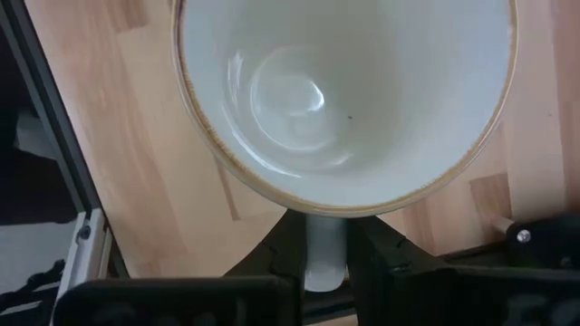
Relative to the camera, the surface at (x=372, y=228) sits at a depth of 82 mm.
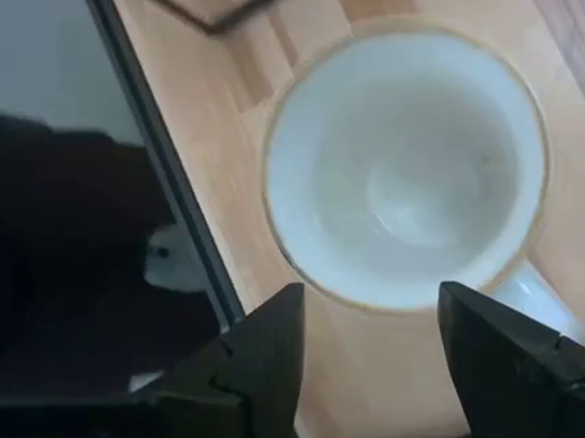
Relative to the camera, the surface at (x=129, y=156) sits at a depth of 358 mm.
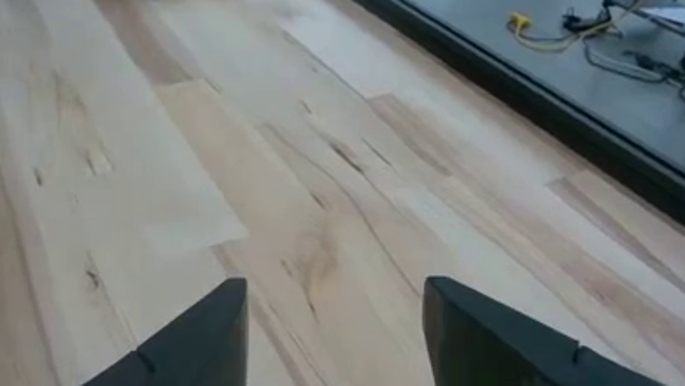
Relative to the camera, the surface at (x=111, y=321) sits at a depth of 217 mm.
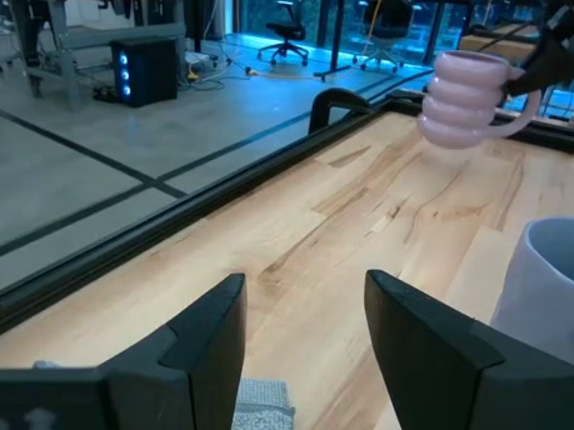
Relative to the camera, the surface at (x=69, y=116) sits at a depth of 2978 mm.
